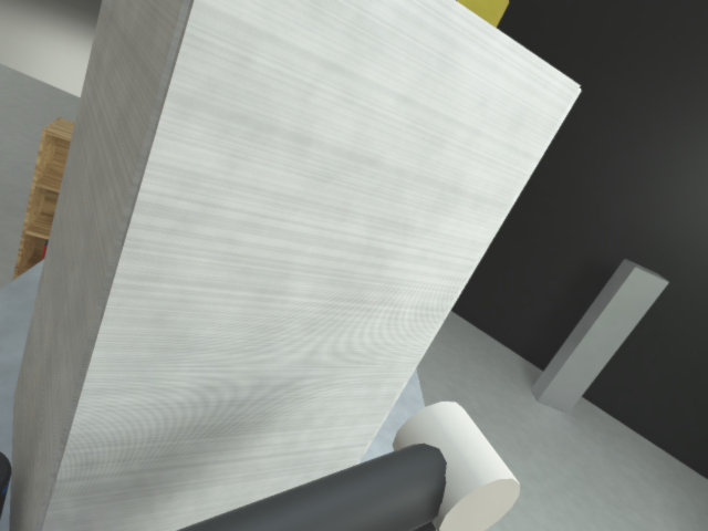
the point at (132,526) depth estimate (millimeters) = 457
spatial distance the point at (132,526) to the point at (146,363) (millimeters) = 198
measured depth of the point at (426,418) (millimeters) = 381
